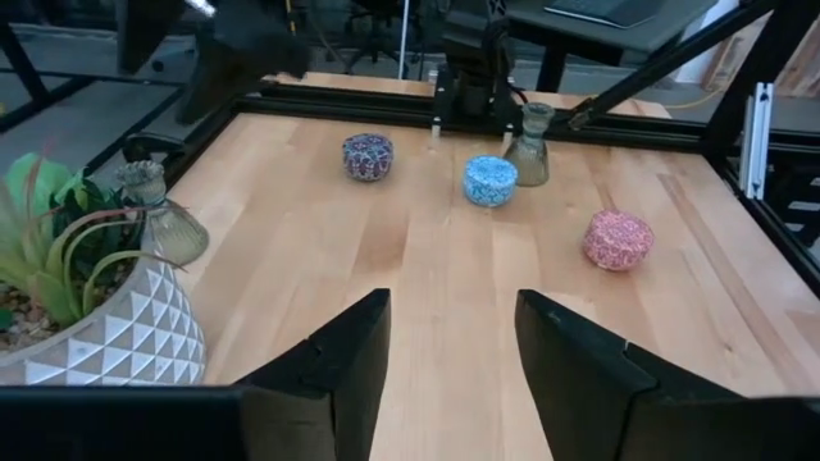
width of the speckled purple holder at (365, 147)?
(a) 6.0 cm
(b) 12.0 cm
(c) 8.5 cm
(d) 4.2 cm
(a)
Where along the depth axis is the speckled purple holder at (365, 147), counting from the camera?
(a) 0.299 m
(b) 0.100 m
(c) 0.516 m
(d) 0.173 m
(c)
